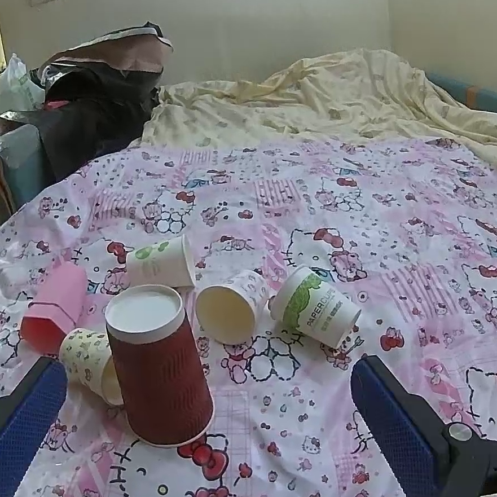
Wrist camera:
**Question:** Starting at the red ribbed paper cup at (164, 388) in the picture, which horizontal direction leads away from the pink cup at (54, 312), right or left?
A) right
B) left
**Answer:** A

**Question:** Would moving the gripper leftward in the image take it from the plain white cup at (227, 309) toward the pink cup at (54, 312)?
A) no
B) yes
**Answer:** B

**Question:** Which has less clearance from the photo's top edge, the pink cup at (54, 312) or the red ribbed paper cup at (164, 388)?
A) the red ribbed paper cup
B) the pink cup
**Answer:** B

